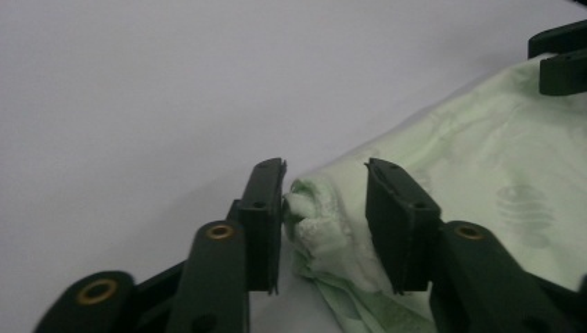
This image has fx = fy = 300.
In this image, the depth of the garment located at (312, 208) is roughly 9.2 centimetres.
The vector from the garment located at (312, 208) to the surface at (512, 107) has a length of 16.8 centimetres.
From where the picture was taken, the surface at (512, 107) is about 18.5 centimetres away.
